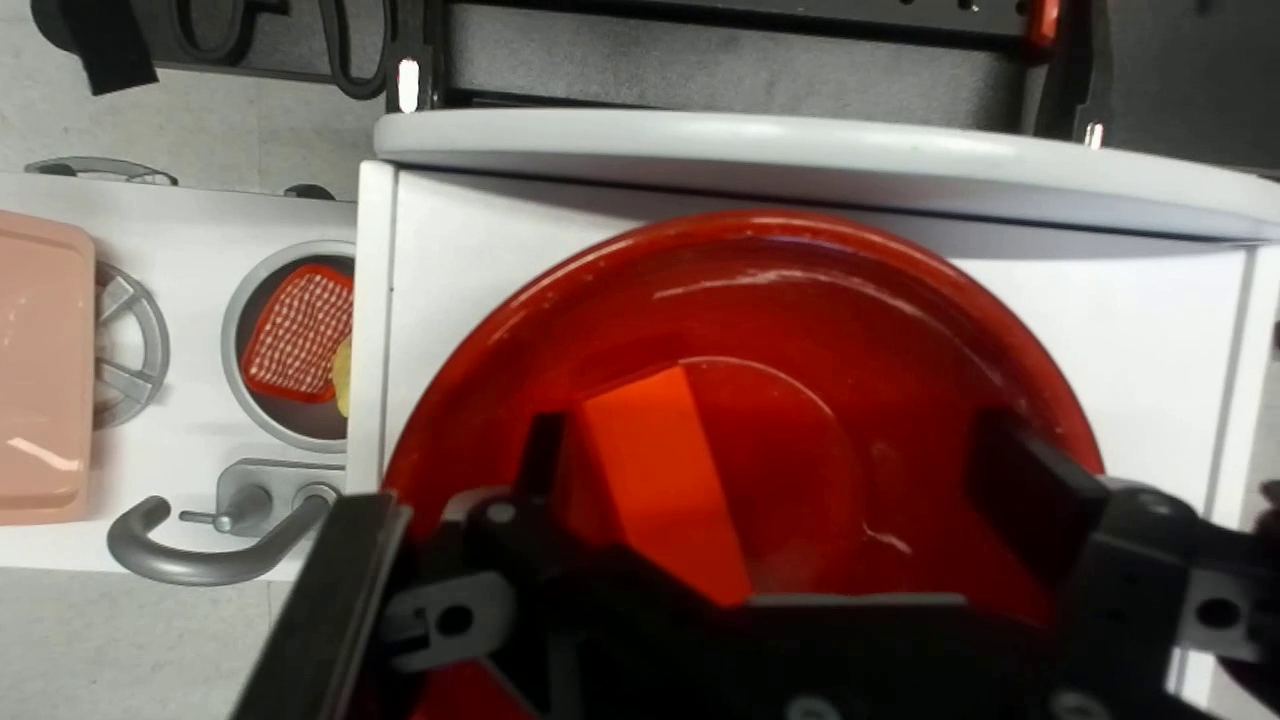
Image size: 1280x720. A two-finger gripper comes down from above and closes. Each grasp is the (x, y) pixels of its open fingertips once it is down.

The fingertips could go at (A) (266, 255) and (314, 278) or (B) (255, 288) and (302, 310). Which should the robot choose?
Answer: B

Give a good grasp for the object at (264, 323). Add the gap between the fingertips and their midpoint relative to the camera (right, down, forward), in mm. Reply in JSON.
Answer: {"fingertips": [[233, 295], [312, 327]], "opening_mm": 62, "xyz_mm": [-276, -36, 555]}

